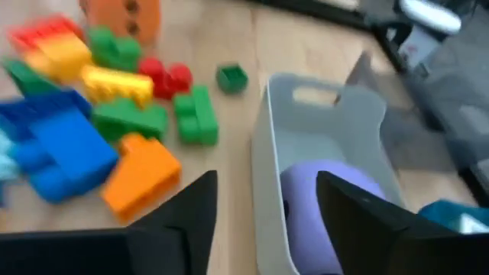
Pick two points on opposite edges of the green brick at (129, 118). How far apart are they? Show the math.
Actual size ≈ 6.6 cm
Endpoints: (92, 121), (166, 117)
Size in the image = sqrt((166 - 92)^2 + (121 - 117)^2) = 74 px
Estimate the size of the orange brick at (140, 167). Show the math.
Actual size ≈ 6.1 cm
Endpoints: (102, 196), (165, 149)
Size in the image = sqrt((165 - 102)^2 + (196 - 149)^2) = 79 px
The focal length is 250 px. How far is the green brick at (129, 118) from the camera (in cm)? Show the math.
Depth = focal length * actual size / size in the image = 250 * 6.6 / 74 = 22.3 cm
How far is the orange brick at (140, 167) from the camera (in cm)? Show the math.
Depth = focal length * actual size / size in the image = 250 * 6.1 / 79 = 19.3 cm
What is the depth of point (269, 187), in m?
0.195
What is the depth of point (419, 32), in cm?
169.2
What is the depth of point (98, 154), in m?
0.200
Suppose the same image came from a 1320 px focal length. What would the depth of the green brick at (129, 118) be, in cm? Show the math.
Depth = focal length * actual size / size in the image = 1320 * 6.6 / 74 = 117.7 cm
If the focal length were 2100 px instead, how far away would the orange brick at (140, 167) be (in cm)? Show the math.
Depth = focal length * actual size / size in the image = 2100 * 6.1 / 79 = 162.2 cm
